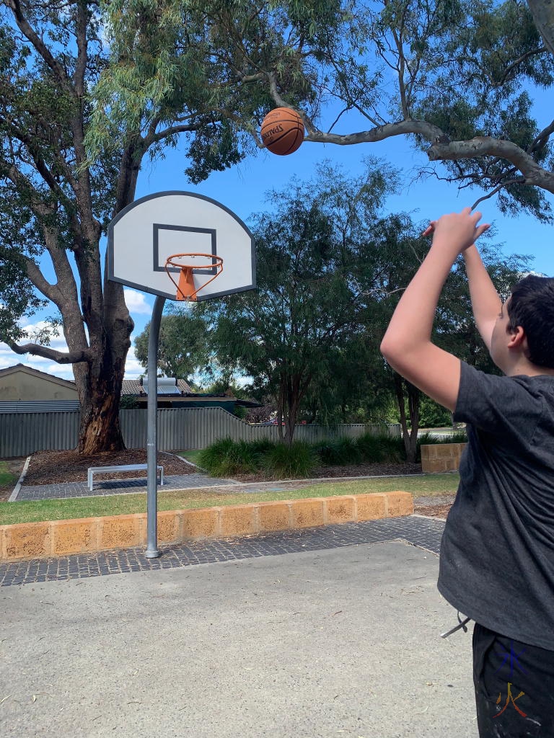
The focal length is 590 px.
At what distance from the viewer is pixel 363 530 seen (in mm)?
7852

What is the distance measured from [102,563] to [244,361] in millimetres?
9928

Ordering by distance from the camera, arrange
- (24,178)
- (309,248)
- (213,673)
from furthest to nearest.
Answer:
(309,248) > (24,178) > (213,673)

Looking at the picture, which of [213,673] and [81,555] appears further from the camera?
[81,555]

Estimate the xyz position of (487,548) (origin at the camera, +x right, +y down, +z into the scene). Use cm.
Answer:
(57, 48, 159)

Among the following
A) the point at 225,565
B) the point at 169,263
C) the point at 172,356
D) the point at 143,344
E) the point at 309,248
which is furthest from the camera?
the point at 143,344

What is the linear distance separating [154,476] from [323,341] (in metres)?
9.83

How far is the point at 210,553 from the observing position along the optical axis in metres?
6.76

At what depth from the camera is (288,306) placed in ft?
50.5

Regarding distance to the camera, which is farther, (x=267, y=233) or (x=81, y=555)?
(x=267, y=233)

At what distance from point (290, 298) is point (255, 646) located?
11.8 meters

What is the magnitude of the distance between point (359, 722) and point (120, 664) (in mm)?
1621

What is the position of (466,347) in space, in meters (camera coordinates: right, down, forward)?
(5.39, -0.61, 16.88)

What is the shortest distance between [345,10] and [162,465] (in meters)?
12.9

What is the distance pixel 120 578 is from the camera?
576cm

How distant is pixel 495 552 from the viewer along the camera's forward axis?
1.58 meters

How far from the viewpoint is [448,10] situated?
1248 centimetres

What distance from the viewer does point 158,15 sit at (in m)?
13.0

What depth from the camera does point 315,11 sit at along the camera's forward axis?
12.1 m

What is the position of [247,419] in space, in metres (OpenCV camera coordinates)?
(-1.94, 3.29, 38.38)

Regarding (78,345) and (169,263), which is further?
(78,345)

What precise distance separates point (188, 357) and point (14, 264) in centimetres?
572

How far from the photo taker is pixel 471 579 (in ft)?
5.28
